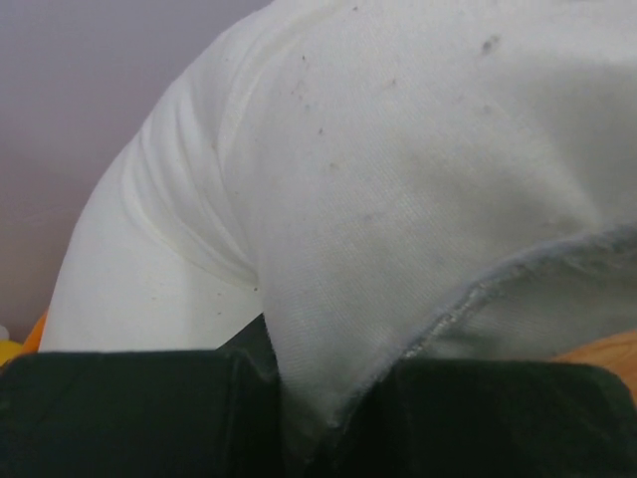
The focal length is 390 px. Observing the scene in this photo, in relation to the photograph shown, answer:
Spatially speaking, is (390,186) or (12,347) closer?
(390,186)

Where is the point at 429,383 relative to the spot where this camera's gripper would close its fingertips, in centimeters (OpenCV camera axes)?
(1.0, -0.7, -11.7)

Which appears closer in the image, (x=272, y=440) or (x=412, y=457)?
(x=412, y=457)

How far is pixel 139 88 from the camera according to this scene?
16.69 inches

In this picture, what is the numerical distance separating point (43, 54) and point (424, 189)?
0.457 meters

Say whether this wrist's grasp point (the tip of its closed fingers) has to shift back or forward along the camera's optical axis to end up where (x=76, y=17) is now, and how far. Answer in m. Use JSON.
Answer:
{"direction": "forward", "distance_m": 0.214}

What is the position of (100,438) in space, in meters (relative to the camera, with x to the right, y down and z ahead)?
(-0.017, 0.015, 0.030)

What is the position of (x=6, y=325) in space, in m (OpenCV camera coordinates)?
(-0.466, 0.121, 0.562)

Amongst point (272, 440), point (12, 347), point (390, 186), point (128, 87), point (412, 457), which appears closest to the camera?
point (412, 457)

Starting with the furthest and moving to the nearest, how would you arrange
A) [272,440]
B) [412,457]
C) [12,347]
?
[12,347] > [272,440] > [412,457]

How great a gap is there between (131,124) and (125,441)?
1.604 ft

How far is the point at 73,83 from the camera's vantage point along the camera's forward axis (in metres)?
0.398

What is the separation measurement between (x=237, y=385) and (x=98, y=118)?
0.489m

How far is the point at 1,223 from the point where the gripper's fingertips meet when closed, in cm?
50.6

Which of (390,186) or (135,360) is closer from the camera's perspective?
(135,360)

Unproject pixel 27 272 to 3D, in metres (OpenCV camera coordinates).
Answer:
(-0.404, 0.040, 0.521)

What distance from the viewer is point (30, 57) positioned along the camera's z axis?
37.2 centimetres

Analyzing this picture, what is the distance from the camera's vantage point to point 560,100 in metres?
0.062

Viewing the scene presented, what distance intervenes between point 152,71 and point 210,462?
473 millimetres

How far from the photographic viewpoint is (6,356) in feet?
1.563

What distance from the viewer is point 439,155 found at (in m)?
0.068

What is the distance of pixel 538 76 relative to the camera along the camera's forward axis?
0.063m

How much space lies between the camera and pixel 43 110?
15.91 inches

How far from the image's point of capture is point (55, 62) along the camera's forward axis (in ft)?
1.251

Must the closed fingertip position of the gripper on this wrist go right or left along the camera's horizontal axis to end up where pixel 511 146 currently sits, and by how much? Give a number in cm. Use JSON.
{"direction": "right", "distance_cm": 3.2}

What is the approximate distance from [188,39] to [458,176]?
1.423 feet

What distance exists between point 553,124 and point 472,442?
54 mm
